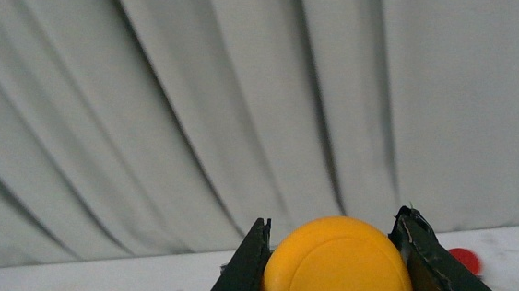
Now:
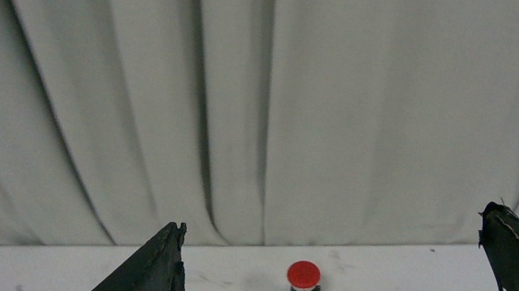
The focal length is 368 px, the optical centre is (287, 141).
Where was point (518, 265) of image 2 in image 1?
on the gripper
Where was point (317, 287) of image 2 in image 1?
[478, 278]
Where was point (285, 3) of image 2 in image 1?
out of view
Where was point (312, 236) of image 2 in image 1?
[457, 219]
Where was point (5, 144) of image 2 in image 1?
[148, 163]
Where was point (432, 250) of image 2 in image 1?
out of view
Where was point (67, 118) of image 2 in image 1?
[193, 129]
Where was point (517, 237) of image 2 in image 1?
on the gripper
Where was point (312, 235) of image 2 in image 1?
[458, 218]
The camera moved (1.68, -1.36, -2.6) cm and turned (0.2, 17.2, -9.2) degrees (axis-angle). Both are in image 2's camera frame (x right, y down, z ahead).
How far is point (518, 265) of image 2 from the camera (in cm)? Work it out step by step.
In image 1: it moves with the camera, so can't triangulate
Depth ≈ 8.5 cm
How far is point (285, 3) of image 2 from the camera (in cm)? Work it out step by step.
In image 1: out of view, so can't triangulate
Depth ≈ 34.2 cm
